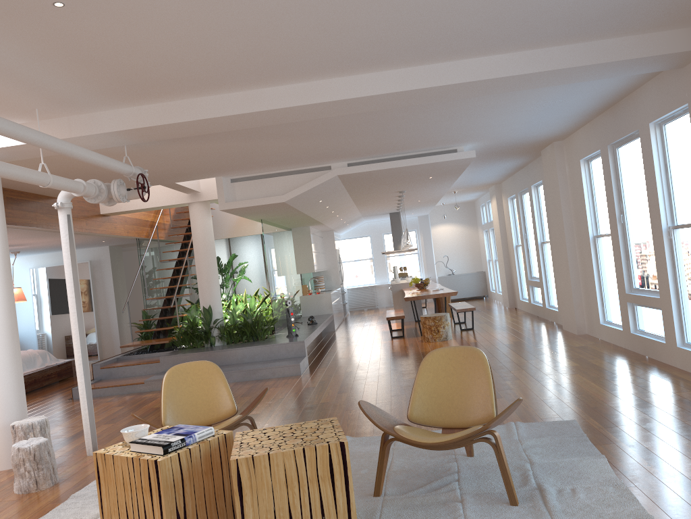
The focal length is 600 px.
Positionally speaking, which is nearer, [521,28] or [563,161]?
[521,28]

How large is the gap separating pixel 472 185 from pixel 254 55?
30.5 feet

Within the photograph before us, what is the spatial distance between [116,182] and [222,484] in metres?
3.20

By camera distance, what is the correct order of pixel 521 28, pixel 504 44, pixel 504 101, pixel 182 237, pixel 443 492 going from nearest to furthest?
pixel 443 492
pixel 521 28
pixel 504 44
pixel 504 101
pixel 182 237

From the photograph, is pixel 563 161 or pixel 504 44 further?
pixel 563 161

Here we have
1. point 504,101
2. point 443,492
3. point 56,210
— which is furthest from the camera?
point 56,210

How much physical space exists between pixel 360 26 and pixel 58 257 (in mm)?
10915

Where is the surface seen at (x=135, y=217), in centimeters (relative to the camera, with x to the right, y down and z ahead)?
(-368, -74, 1048)

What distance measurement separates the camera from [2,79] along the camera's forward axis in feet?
12.7

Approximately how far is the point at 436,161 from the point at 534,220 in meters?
3.49

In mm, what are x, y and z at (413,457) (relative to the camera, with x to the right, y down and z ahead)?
(457, 1331, 4035)

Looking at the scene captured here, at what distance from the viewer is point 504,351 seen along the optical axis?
769cm

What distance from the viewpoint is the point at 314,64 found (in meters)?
4.30

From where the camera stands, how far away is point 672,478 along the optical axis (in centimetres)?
320

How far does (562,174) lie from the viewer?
8.34 meters

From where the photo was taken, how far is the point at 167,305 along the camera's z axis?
1038 cm

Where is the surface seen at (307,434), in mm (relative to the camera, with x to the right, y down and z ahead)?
(-191, 879, 3003)

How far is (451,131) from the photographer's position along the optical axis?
6.78 metres

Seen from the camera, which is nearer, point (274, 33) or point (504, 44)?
point (274, 33)

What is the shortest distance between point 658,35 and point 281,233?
8.00 m

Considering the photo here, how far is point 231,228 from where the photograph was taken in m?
13.4

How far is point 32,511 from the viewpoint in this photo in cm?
388

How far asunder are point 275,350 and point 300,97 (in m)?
4.52
